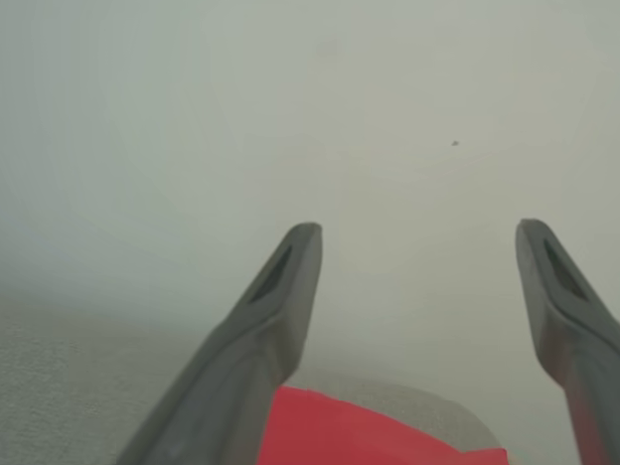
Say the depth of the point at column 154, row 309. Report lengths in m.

0.587 m.

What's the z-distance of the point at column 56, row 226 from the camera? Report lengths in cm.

55.8 cm.

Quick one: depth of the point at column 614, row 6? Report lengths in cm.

39.4 cm.

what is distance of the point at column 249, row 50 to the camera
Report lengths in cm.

46.5 cm.

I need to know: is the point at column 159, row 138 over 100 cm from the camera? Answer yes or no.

No.

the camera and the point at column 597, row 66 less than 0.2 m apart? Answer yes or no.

No.

